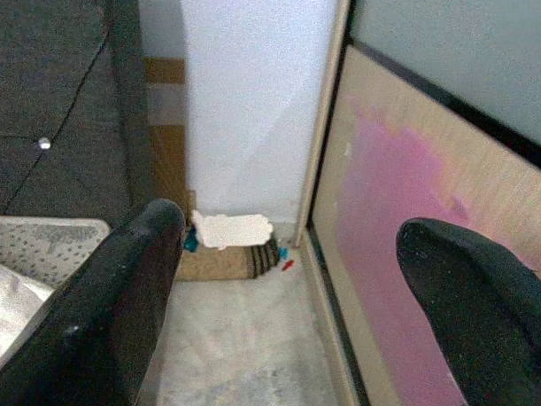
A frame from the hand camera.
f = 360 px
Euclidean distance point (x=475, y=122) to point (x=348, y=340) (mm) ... 577
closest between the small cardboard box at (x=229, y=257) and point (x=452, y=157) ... point (x=452, y=157)
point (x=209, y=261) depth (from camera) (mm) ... 1080
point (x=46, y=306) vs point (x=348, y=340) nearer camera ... point (x=46, y=306)
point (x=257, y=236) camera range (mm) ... 1160
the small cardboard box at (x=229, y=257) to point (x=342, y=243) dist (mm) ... 364
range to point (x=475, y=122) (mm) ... 464
